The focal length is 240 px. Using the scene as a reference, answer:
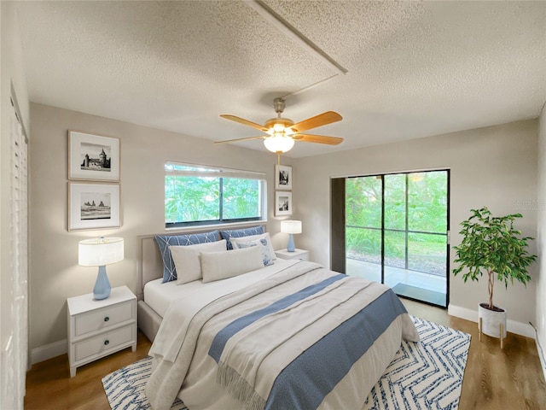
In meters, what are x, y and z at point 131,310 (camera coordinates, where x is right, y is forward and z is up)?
(-1.41, 2.39, -1.05)

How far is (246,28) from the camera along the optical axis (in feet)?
4.25

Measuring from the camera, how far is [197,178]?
11.4 ft

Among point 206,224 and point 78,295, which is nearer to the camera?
point 78,295

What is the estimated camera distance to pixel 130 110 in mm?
2432

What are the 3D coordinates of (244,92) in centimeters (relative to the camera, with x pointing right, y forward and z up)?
(-24, 201, 94)

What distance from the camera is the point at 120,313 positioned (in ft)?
7.63

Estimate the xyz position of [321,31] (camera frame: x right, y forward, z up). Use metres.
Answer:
(0.26, 1.31, 0.94)

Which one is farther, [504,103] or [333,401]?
[504,103]

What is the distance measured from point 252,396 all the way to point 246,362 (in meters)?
0.17

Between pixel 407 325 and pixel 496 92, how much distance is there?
230 centimetres

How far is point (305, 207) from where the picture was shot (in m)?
4.83

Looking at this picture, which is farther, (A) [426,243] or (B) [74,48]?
(A) [426,243]

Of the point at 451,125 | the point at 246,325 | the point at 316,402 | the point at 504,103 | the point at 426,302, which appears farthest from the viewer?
the point at 426,302

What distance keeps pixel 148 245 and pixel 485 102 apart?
3.83m

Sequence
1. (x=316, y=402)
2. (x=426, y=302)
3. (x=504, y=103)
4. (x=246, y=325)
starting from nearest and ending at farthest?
1. (x=316, y=402)
2. (x=246, y=325)
3. (x=504, y=103)
4. (x=426, y=302)

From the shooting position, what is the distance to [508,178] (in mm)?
2795

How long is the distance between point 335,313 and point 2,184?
207cm

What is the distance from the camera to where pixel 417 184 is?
3645 millimetres

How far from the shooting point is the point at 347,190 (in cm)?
445

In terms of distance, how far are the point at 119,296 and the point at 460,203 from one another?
4158mm

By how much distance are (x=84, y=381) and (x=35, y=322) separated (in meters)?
0.79

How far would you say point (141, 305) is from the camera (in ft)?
8.89
